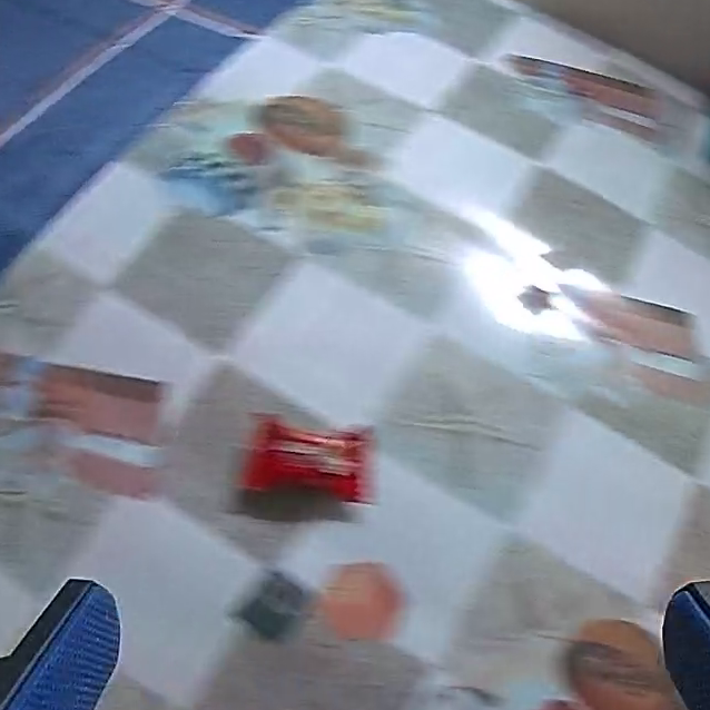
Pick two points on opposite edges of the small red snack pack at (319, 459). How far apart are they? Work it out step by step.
Physical span ≈ 4.8 cm
Edge pixels: (242, 454), (372, 464)
Span in the image = √((372 - 242)² + (464 - 454)²) = 130 px
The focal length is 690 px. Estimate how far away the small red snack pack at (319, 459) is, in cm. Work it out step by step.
Depth = focal length · physical span / span in the image = 690 · 4.8 / 130 = 25.5 cm
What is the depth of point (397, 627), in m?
0.239
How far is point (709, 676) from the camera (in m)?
0.090
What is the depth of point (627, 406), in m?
0.287
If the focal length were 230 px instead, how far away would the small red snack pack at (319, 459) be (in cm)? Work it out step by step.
Depth = focal length · physical span / span in the image = 230 · 4.8 / 130 = 8.5 cm
